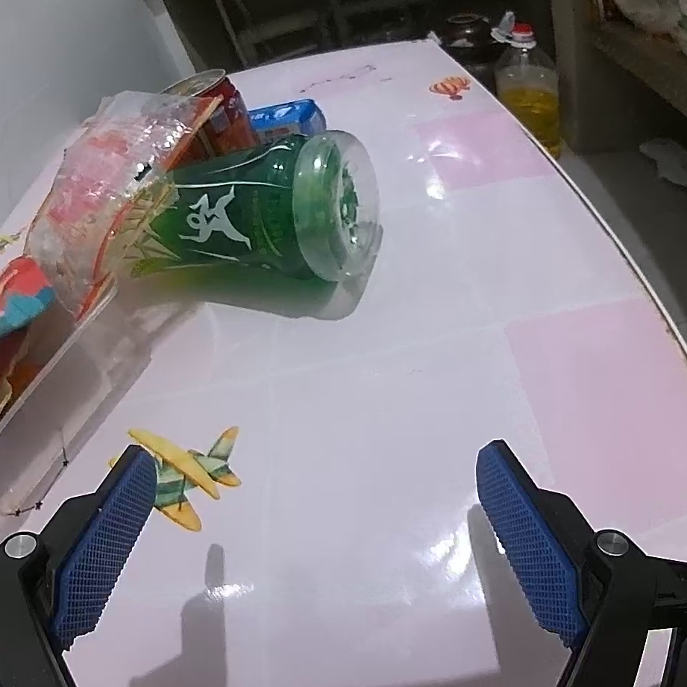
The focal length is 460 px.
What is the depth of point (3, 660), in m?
0.041
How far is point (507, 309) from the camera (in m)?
0.192
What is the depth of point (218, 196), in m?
0.204
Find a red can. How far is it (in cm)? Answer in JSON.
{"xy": [229, 132], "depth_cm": 25.8}
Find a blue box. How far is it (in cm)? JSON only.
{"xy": [274, 121], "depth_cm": 30.9}
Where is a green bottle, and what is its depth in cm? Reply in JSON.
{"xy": [291, 206], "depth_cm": 18.6}
